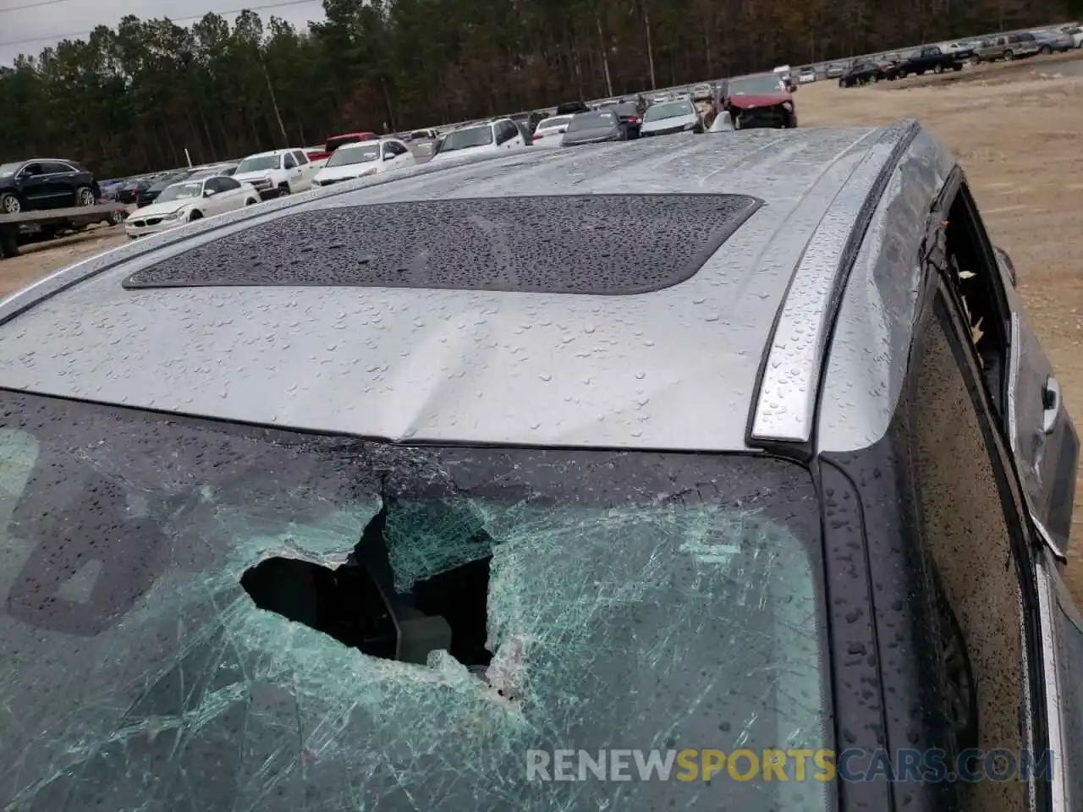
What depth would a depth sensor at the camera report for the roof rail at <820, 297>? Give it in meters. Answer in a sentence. It's 3.16 meters away.
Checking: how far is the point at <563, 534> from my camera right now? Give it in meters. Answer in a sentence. It's about 3.07 meters away.
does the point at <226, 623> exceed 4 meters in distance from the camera Nope.
